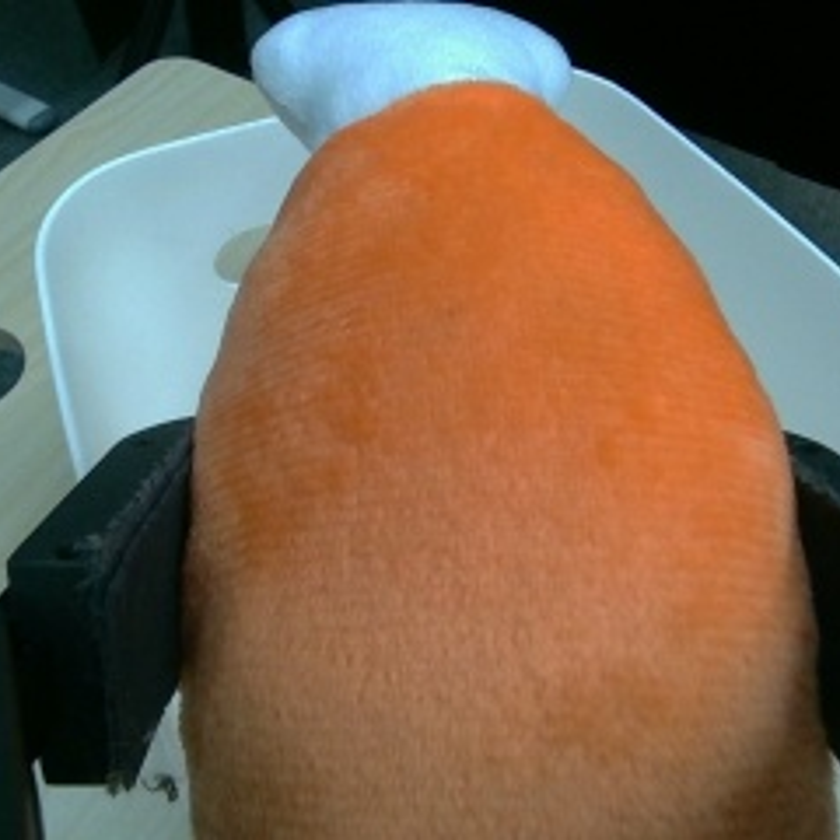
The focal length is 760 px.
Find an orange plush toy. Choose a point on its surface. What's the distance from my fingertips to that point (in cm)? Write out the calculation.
Where the fingertips would meet: at (464, 463), depth ≈ 11.2 cm
Orange plush toy: at (502, 638), depth ≈ 6.4 cm
Ahead = object depth - fingertip depth = 6.4 - 11.2 = -4.8 cm
Right of the fingertips ≈ -0.1 cm
Down from the fingertips ≈ 1.2 cm
Straight-line distance = √(ahead² + right² + down²) = √((-4.8)² + (-0.1)² + 1.2²) = 4.9 cm
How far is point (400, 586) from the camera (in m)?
0.067
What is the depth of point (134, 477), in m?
0.079
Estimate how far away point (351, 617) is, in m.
0.067
